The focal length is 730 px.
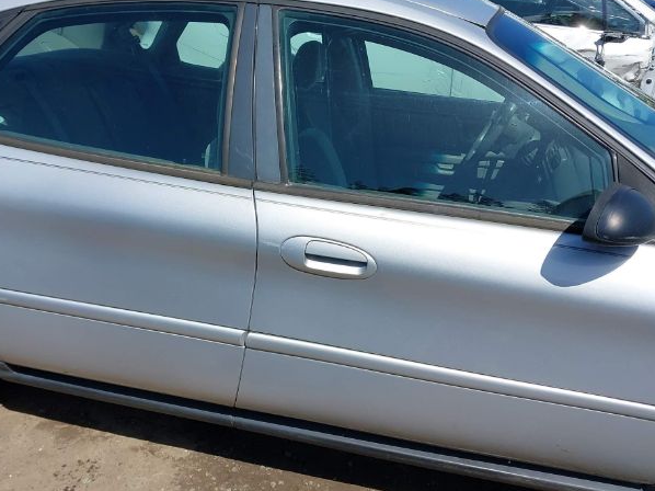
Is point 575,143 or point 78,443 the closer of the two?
point 575,143

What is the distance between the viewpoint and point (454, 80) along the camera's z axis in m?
2.32

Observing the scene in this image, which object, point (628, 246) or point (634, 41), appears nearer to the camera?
point (628, 246)

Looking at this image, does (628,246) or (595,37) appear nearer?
(628,246)

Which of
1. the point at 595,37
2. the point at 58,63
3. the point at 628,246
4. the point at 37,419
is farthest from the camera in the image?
the point at 595,37

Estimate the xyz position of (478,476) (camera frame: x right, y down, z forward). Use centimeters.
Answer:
(46, 71, 233)

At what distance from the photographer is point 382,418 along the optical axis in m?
2.31

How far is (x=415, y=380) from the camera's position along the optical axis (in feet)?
7.27

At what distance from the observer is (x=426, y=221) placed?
212 cm

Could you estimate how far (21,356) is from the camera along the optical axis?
252 cm

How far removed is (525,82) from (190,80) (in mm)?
1064

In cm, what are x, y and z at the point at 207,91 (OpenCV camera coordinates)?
(-38, -49, 232)

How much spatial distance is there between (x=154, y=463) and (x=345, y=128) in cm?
144

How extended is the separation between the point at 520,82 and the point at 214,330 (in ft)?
3.87

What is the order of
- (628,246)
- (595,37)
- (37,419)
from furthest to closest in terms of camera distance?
1. (595,37)
2. (37,419)
3. (628,246)

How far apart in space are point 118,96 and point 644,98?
1.89m

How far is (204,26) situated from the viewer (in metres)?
2.40

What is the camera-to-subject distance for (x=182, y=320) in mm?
2298

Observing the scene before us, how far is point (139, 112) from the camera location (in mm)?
2372

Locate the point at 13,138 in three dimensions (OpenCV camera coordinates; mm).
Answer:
(-1027, -350, 2328)

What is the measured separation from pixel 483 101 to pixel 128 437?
1.82 metres

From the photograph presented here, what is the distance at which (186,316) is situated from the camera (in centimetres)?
229

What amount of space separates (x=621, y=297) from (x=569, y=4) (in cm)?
415
